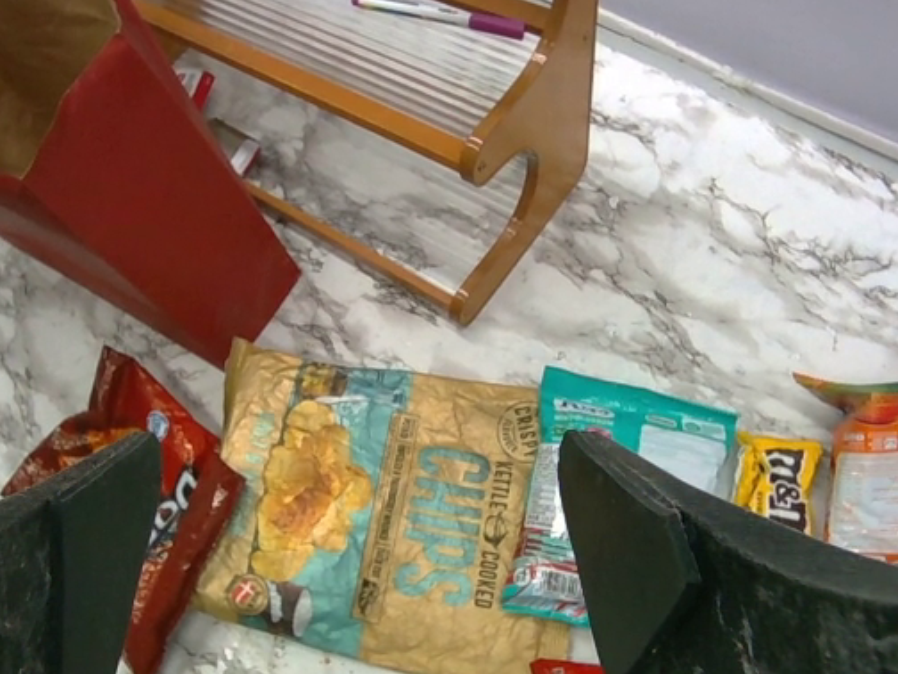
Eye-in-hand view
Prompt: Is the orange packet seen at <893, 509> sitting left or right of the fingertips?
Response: right

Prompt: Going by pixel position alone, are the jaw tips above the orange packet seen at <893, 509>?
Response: yes

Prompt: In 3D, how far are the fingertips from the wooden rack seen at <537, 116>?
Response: ~38.9 centimetres

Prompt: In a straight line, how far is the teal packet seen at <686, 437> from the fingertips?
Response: ~38.9 centimetres

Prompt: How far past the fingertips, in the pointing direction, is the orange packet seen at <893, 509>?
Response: ~11.2 centimetres

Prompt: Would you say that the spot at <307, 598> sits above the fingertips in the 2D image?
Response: no

